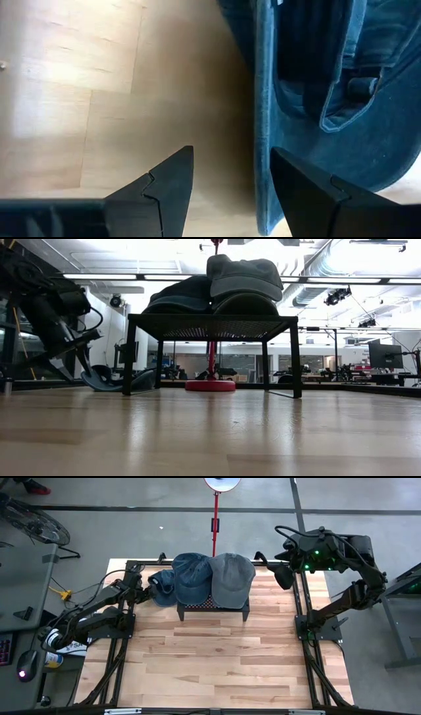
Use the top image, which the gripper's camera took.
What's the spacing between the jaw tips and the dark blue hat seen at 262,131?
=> About 3.2 cm.
